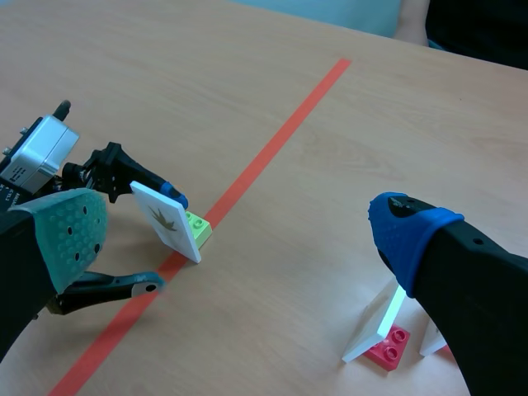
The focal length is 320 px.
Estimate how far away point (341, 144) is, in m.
0.425
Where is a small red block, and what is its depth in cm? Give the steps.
Position in the image: (385, 354)
Edge pixels: (377, 364), (401, 328)
Size in the image = sqrt((401 - 377)**2 + (364 - 328)**2) = 43 px
True size ~ 3.6 cm
Distance = focal length * true size / size in the image = 320 * 3.6 / 43 = 26.8 cm
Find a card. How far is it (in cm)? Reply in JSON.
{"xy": [166, 214], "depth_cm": 28.4}
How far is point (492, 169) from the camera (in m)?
0.392
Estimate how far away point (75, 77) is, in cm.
54.5
